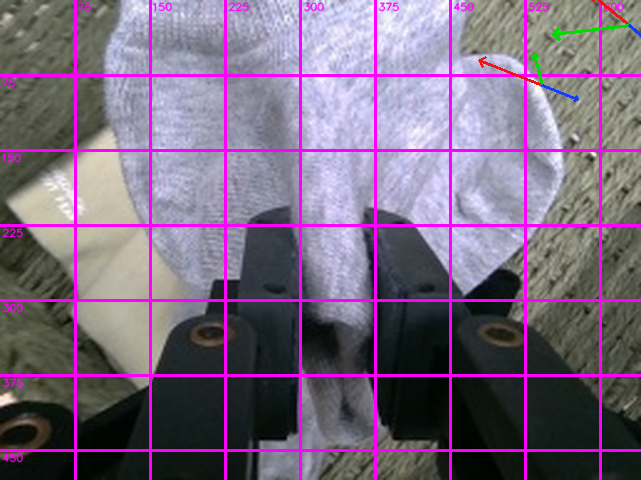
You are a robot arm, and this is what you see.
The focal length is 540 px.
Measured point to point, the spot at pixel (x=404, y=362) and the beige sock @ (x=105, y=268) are 12.2 centimeters apart.
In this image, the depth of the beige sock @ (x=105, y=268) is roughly 17.2 centimeters.
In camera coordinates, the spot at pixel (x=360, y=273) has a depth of 9.6 centimeters.
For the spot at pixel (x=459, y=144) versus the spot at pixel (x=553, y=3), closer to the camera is the spot at pixel (x=459, y=144).
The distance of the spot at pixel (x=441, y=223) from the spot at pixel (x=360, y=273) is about 8.8 centimeters.
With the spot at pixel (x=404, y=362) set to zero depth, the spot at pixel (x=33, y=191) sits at 9.4 centimeters.
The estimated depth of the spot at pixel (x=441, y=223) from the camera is 17.7 centimeters.
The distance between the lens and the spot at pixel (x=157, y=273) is 16.7 centimeters.
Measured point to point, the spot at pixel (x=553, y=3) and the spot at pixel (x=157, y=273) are 18.7 centimeters apart.
